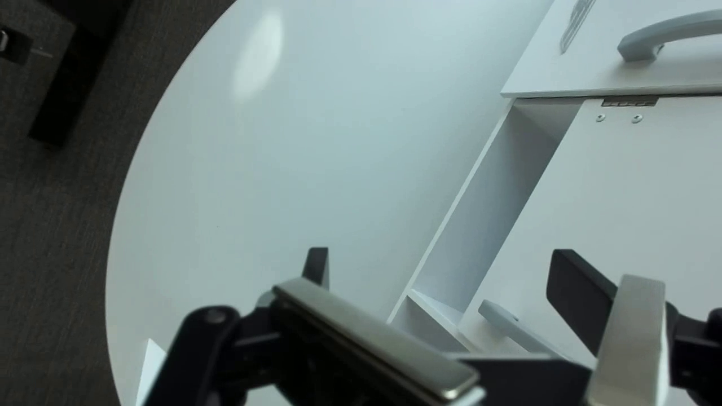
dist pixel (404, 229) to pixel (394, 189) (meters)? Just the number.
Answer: 0.056
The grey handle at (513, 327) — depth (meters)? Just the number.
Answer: 0.285
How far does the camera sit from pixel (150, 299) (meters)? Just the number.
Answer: 0.445
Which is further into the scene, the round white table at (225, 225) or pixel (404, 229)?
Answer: pixel (404, 229)
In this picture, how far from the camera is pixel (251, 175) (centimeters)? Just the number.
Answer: 44.9
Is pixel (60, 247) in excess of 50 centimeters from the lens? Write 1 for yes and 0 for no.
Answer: 1
